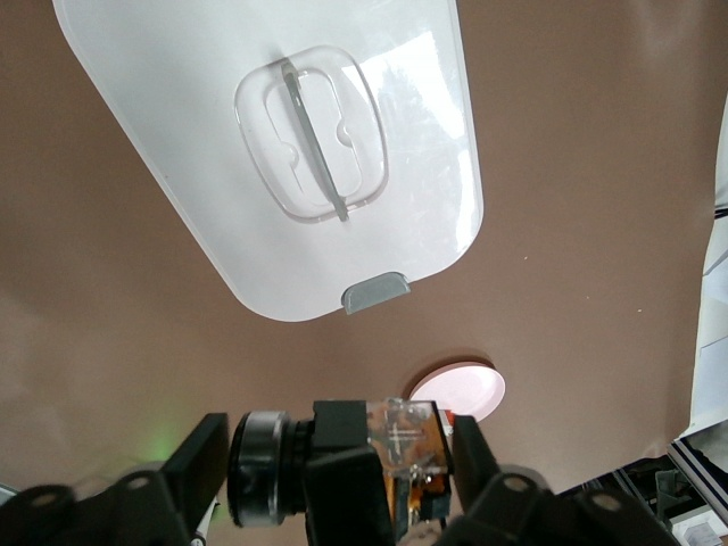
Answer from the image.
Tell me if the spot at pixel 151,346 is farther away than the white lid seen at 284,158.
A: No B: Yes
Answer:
B: Yes
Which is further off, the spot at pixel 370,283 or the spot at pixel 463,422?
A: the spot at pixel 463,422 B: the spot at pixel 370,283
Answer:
B: the spot at pixel 370,283
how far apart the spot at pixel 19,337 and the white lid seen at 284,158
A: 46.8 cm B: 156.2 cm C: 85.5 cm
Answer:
A: 46.8 cm
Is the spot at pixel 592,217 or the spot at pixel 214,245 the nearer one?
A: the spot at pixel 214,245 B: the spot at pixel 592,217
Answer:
A: the spot at pixel 214,245
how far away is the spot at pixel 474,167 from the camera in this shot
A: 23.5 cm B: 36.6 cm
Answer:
B: 36.6 cm
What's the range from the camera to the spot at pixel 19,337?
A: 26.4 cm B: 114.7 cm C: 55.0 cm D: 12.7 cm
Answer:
C: 55.0 cm
